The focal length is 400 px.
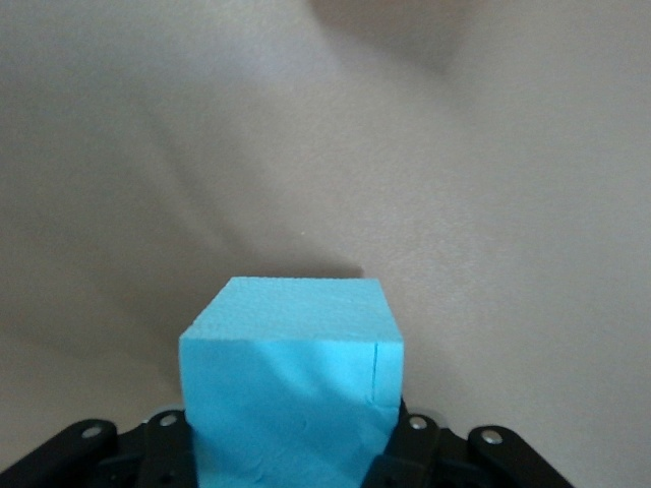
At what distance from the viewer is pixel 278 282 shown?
0.492ft

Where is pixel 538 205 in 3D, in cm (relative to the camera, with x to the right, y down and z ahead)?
(8.9, -1.8, 16.7)

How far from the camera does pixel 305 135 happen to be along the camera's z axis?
0.153 metres

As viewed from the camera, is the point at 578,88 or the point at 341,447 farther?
the point at 578,88

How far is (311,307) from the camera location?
0.127m

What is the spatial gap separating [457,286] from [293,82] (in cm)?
10.7

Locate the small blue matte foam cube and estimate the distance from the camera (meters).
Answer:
[290,390], 0.107 meters

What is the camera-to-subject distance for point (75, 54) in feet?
0.463

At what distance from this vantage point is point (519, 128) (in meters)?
0.160

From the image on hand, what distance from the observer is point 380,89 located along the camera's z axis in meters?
0.153

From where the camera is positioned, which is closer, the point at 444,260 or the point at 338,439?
the point at 338,439

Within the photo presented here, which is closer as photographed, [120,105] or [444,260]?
[120,105]

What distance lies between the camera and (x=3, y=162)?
14.5 centimetres

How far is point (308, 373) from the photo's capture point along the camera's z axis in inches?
4.17

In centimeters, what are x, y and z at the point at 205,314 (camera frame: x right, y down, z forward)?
(-3.7, 2.0, 11.9)

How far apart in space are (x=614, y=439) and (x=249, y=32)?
0.248 metres

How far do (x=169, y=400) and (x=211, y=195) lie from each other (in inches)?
3.53

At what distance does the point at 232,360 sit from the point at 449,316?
0.103m
